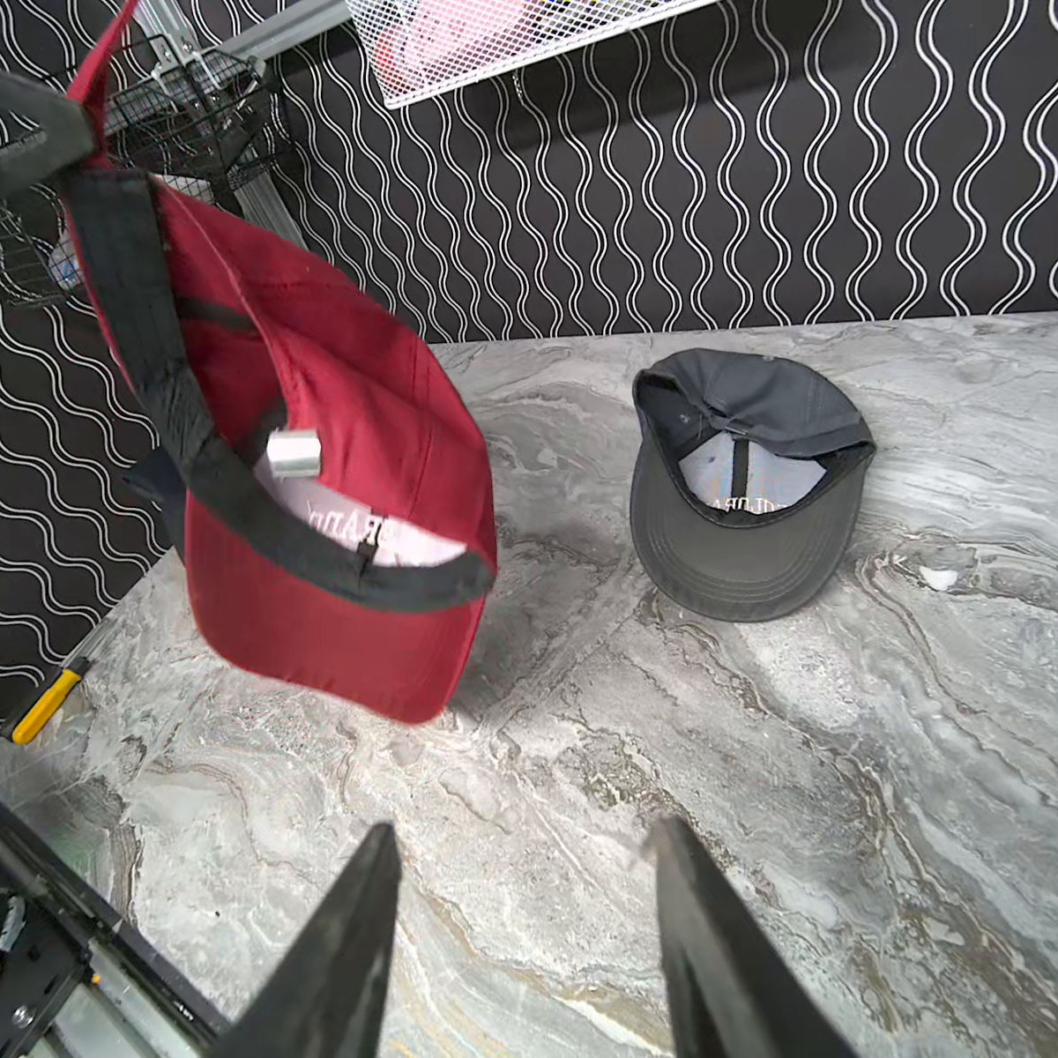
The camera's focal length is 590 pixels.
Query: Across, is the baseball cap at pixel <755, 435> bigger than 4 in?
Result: yes
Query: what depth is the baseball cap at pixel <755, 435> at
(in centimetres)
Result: 52
